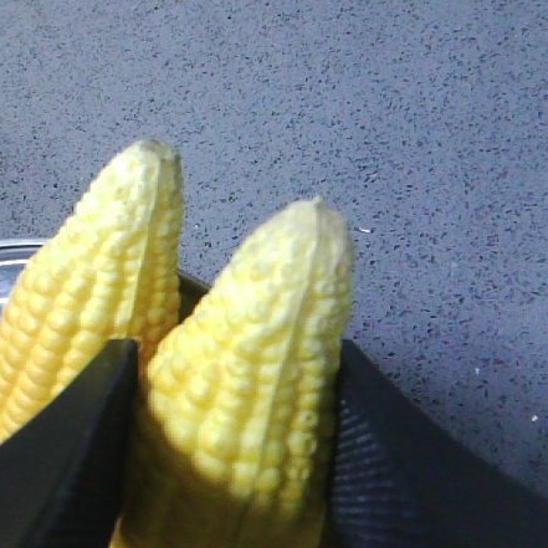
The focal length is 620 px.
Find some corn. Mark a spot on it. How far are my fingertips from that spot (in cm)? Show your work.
Where the fingertips would meet: pixel (233, 385), depth ~ 12.0 cm
Corn: pixel (230, 440), depth ~ 9.7 cm
Forward = object depth - fingertip depth = 9.7 - 12.0 = -2.3 cm
Right of the fingertips ~ -0.1 cm
Down from the fingertips ~ 0.3 cm
Straight-line distance = sqrt(forward**2 + right**2 + down**2) = sqrt((-2.3)**2 + (-0.1)**2 + 0.3**2) = 2.3 cm
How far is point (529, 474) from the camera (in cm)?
23.9
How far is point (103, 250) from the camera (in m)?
0.134
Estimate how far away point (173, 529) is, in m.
0.101
